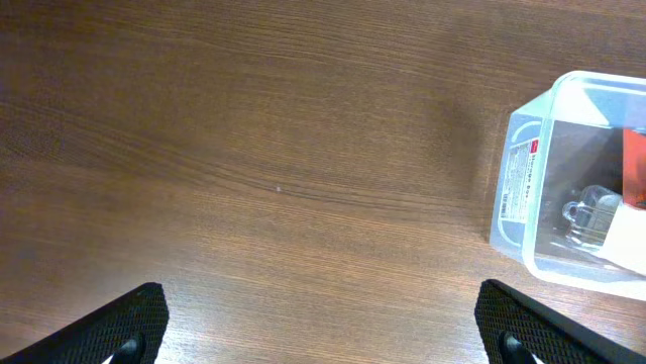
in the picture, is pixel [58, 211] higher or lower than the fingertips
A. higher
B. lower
A
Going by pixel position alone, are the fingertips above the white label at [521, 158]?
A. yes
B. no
B
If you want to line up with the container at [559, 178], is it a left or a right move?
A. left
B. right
B
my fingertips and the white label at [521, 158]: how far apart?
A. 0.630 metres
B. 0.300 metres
B
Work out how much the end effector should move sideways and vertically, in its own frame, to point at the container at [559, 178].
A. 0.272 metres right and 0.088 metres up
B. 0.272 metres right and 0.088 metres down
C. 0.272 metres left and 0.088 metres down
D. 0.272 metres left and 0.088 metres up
B
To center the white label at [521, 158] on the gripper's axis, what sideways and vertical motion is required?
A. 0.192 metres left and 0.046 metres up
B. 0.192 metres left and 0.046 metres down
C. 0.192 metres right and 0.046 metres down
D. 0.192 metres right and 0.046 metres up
C
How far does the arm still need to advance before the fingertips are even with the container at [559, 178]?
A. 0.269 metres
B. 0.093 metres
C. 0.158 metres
A
